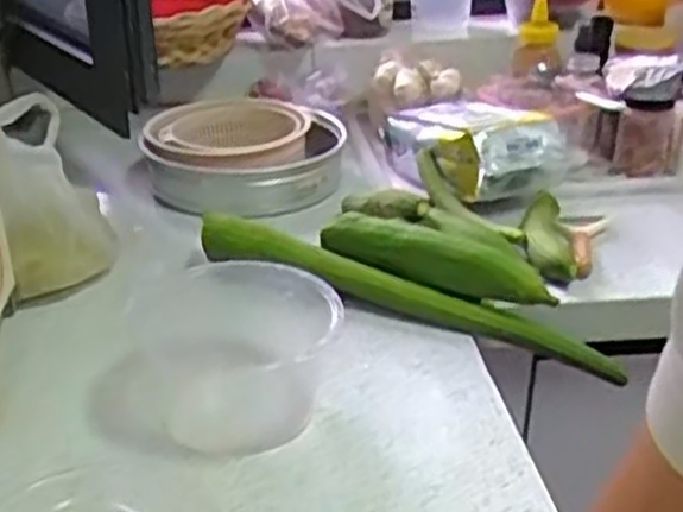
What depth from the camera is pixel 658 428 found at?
347mm

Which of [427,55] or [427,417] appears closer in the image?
[427,417]

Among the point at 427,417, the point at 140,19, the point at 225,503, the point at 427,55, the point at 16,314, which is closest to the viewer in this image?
the point at 225,503

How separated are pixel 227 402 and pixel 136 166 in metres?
0.537

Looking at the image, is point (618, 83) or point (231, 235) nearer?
point (231, 235)

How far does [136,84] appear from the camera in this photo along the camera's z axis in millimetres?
1048

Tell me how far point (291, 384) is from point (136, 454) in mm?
145

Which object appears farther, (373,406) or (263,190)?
(263,190)

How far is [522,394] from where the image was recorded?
1.020 meters

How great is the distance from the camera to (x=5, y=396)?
789 mm

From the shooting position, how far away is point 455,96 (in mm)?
1245

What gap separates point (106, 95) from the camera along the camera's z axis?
1.027 meters

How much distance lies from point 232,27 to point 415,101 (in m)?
0.295

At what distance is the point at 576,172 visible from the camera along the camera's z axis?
1.224 meters

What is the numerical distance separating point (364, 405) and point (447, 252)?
190 mm

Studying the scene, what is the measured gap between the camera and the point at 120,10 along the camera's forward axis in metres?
0.984

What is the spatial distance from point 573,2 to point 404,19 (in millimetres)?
253

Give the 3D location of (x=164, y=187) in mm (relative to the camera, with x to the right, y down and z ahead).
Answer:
(-208, -81, 1092)

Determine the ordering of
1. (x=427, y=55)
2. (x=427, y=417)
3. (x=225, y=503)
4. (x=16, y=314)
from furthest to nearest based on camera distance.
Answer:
(x=427, y=55) → (x=16, y=314) → (x=427, y=417) → (x=225, y=503)

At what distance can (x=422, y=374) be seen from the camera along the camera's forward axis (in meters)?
0.812

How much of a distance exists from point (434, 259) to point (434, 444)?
0.221 meters

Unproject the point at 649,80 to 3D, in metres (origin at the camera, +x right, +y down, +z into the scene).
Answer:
(0.376, -0.216, 1.205)

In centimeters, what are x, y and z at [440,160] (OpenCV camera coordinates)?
(11.4, -11.1, 111.8)
